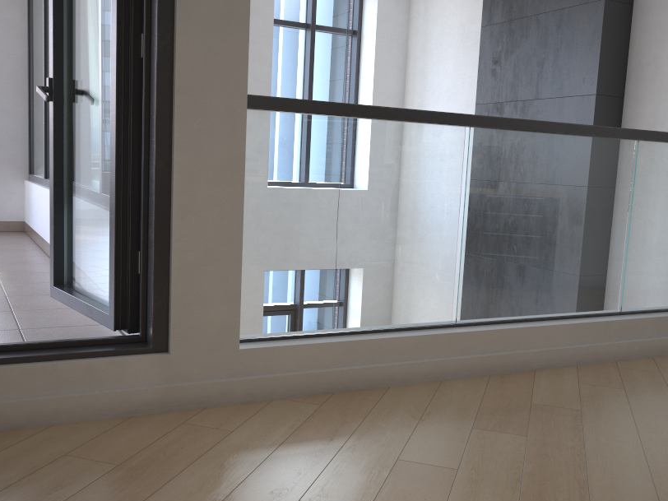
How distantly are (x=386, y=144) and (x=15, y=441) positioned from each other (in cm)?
169

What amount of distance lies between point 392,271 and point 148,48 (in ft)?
4.16

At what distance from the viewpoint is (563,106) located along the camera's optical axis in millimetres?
6222

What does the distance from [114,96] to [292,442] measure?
131 centimetres

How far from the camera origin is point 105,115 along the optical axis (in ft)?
8.82

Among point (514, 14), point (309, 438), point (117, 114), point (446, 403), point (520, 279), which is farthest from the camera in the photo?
point (514, 14)

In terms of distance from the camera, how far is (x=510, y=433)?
2.45m

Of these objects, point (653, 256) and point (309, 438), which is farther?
point (653, 256)

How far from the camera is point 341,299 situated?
2.88 m

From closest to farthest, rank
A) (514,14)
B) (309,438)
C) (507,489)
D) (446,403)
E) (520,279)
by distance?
1. (507,489)
2. (309,438)
3. (446,403)
4. (520,279)
5. (514,14)

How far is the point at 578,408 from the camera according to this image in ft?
9.07

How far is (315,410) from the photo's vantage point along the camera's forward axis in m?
2.58

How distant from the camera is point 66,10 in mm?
2984

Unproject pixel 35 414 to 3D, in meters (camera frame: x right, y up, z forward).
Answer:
(-0.94, -0.52, 2.28)

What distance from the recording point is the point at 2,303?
363 centimetres

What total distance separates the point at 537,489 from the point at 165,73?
1706 millimetres

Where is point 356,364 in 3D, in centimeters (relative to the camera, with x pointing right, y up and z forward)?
(9, -45, 284)

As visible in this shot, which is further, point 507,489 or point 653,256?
point 653,256

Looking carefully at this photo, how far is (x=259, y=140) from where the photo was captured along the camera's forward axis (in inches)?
104

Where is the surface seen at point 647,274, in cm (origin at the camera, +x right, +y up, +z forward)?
(156, -12, 369)

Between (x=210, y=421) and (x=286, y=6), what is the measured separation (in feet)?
22.9

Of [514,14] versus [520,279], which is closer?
[520,279]

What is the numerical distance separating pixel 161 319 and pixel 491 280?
1.49 m
